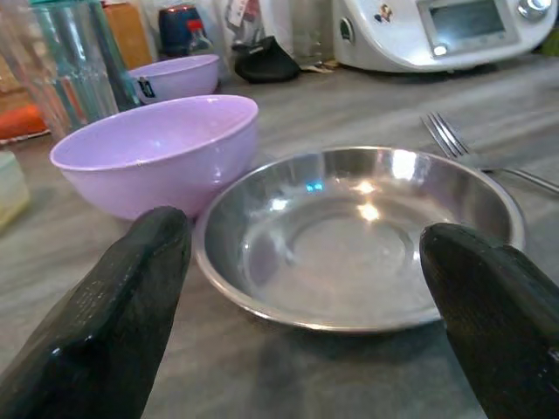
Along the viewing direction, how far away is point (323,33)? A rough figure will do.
629 millimetres
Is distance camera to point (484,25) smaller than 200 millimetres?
Nope
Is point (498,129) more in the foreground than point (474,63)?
Yep
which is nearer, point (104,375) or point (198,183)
Point (104,375)
